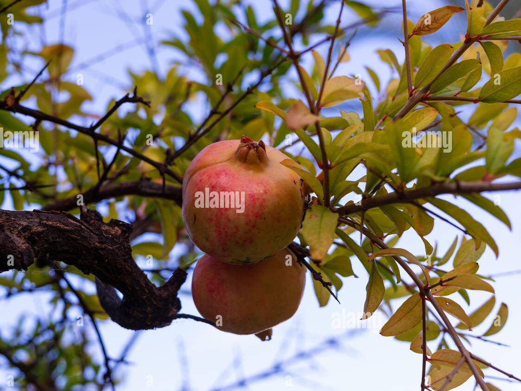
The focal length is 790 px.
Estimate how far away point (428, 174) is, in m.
0.478
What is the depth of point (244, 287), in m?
0.599
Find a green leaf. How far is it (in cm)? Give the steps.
Pixel: (466, 221)
Endpoints: (428, 197), (497, 246)
Size in the image = sqrt((497 - 428)^2 + (246 - 197)^2) = 85 px
True size: about 5.3 cm
Distance from the camera = focal length * true size / size in the image = 790 * 5.3 / 85 = 49.3 cm
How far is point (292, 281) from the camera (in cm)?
61.0
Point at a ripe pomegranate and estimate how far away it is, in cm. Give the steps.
Pixel: (241, 201)
Endpoints: (206, 146), (275, 253)
Size in the image = sqrt((275 - 206)^2 + (253 - 146)^2) = 127 px
True size: about 8.7 cm
Distance from the camera = focal length * true size / size in the image = 790 * 8.7 / 127 = 54.1 cm
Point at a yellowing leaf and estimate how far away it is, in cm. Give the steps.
Pixel: (298, 131)
Endpoints: (261, 100), (321, 155)
Size in the image = sqrt((321 - 261)^2 + (155 - 100)^2) = 81 px
True size: about 5.4 cm
Distance from the camera = focal length * true size / size in the image = 790 * 5.4 / 81 = 52.7 cm
